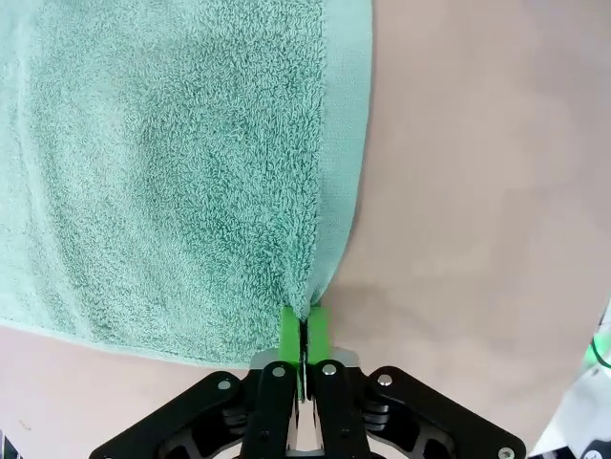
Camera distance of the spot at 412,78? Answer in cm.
11.9 centimetres

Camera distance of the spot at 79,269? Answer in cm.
16.2 centimetres

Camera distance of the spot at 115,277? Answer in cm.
16.2 centimetres

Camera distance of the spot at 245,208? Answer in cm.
14.3 centimetres

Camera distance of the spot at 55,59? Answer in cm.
12.1 centimetres

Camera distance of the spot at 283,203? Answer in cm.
14.0 centimetres

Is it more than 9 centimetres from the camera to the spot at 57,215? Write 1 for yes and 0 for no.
1

